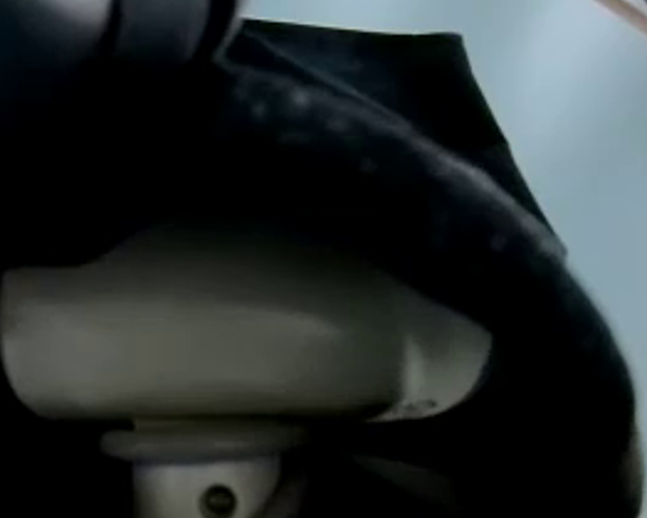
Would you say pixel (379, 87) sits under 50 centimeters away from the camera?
yes
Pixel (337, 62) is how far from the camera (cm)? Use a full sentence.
The z-distance from the camera to pixel (337, 62) is 25.3 centimeters.
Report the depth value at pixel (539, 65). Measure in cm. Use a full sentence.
The estimated depth of pixel (539, 65) from the camera is 38.3 centimeters.
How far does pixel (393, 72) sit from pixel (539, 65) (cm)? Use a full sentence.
The segment joining pixel (539, 65) and pixel (393, 72) has a length of 24.4 centimeters.
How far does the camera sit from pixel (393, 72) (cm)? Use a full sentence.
The camera sees pixel (393, 72) at a depth of 25.6 centimeters.
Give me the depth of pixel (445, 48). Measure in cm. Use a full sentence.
From where the picture was taken, pixel (445, 48) is about 26.7 centimeters away.
